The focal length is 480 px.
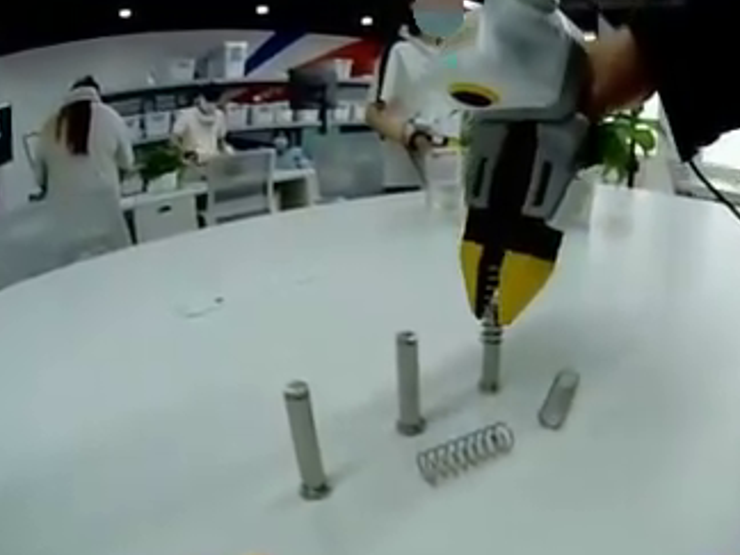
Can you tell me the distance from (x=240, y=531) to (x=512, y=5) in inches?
11.17

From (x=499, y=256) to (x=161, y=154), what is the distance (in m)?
3.567

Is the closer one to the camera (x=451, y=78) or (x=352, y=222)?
(x=451, y=78)

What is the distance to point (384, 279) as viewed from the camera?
0.582 m

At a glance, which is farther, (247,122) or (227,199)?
(247,122)

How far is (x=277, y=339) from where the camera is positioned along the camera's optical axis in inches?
16.63

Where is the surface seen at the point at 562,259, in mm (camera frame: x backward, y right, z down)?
(-634, 265, -29)

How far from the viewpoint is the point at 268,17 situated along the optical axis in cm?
524.5

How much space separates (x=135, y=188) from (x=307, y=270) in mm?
3352

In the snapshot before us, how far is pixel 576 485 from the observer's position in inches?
8.06

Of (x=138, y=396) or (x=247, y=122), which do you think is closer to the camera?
(x=138, y=396)

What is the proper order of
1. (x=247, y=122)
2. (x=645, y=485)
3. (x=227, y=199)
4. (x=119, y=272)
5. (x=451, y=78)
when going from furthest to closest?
(x=247, y=122) > (x=227, y=199) > (x=119, y=272) > (x=451, y=78) > (x=645, y=485)

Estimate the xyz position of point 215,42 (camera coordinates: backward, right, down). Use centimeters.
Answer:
(-509.8, -197.9, -278.0)

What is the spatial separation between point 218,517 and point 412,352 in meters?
0.133

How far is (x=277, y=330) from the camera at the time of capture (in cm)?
44.5

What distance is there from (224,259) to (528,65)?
0.634m

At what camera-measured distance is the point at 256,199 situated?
3.139 metres

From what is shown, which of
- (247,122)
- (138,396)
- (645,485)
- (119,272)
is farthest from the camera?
(247,122)

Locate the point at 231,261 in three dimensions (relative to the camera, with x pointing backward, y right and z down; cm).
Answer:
(-74.2, -21.9, -2.9)

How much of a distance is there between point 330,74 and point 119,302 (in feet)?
13.479

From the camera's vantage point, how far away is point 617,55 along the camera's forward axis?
0.246 m

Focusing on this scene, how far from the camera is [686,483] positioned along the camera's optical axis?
189 mm

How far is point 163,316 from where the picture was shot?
20.30 inches
